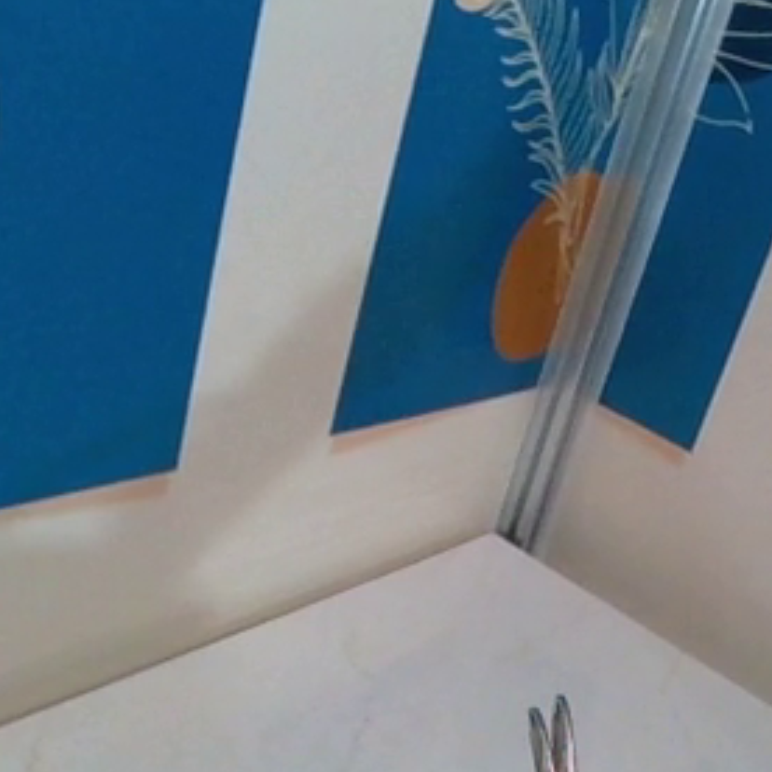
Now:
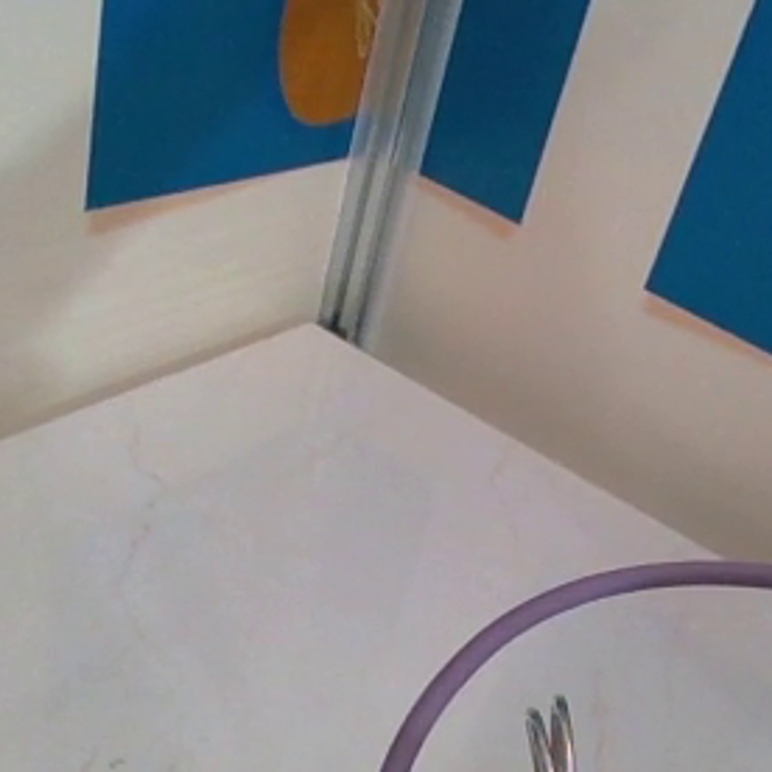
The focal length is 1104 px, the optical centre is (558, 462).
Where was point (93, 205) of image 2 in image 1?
[337, 429]
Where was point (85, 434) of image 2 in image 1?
[308, 631]
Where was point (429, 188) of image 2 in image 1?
[607, 416]
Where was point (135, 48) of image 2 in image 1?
[387, 302]
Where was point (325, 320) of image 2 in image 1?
[503, 530]
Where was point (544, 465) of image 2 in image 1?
[710, 677]
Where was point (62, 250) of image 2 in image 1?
[308, 468]
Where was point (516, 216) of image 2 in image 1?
[687, 445]
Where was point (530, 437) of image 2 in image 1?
[690, 649]
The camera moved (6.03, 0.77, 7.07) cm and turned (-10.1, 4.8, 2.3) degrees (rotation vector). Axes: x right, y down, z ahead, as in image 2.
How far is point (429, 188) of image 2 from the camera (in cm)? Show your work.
Match in image 1: (607, 416)
Lens distortion: small
Corrected for the turn = (607, 416) rotated by (10.1, -4.8, -2.3) degrees = (508, 217)
Shift in x = 508 − 429 = 79 px
Pixels from centre = 508 − 558 = -50 px
Depth = (focal length × move right − pixels from centre × move ahead) / shift = (1104 × 6.03 − (-50) × 7.07) / 79 = (6657.12 − (-353.5)) / 79 = 7010.62 / 79 = 88.7 cm
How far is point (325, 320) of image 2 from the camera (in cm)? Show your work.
Match in image 1: (503, 530)
Lens distortion: small
Corrected for the turn = (503, 530) rotated by (10.1, -4.8, -2.3) degrees = (408, 339)
Shift in x = 408 − 325 = 83 px
Pixels from centre = 408 − 558 = -150 px
Depth = (focal length × move right − pixels from centre × move ahead) / shift = (1104 × 6.03 − (-150) × 7.07) / 83 = (6657.12 − (-1060.5)) / 83 = 7717.62 / 83 = 93.0 cm
